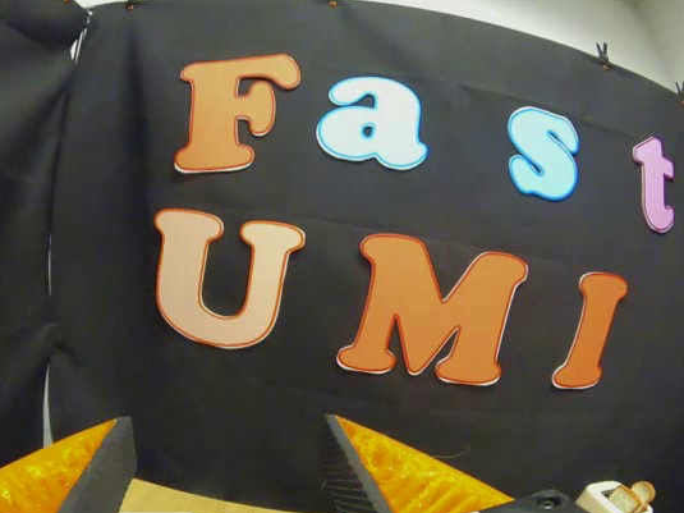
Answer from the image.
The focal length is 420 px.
Is it the spot at pixel 362,507 or the spot at pixel 428,454 that's closer to the camera? The spot at pixel 362,507.
I'd like the distance from the camera to the spot at pixel 64,369. 0.796 m.
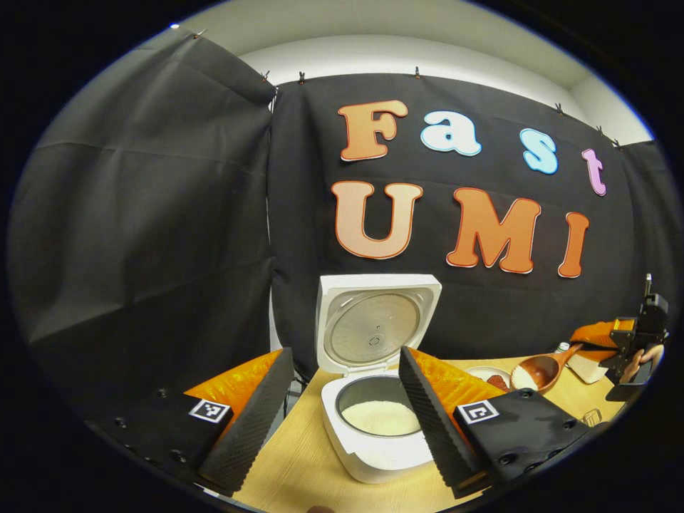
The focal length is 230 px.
Is it the cooker at pixel 390,407 or the spot at pixel 340,412 that's closer to the camera? The spot at pixel 340,412.
I'd like the distance from the camera to the spot at pixel 491,317. 0.702 m.
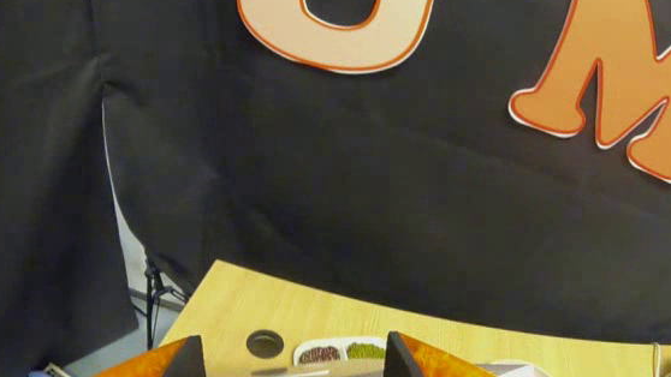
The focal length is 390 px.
I'd like the distance from the camera to the spot at pixel 532,149. 0.496 m.
